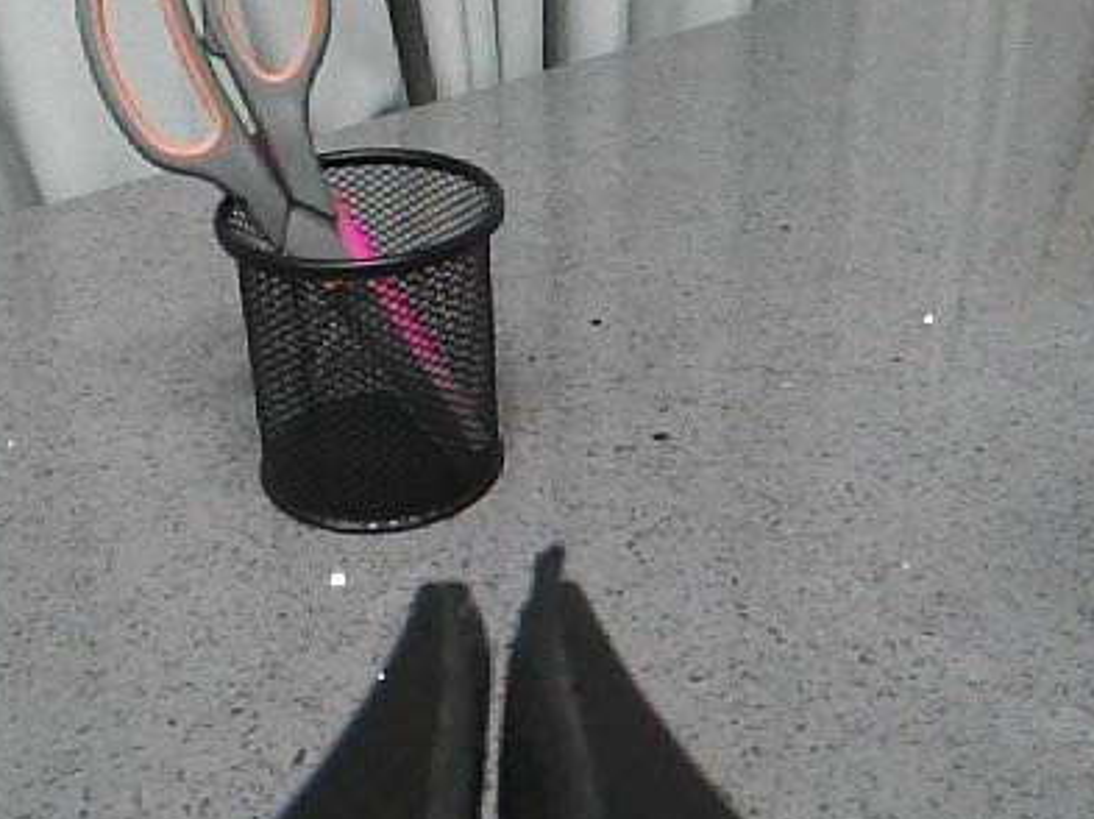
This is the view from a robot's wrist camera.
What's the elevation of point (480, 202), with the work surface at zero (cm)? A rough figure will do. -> 9
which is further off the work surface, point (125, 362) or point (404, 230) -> point (404, 230)
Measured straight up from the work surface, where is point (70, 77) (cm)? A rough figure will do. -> 6
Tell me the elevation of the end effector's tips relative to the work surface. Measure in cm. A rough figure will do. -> 18
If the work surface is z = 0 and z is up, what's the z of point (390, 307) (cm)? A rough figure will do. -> 8
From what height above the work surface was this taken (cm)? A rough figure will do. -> 26
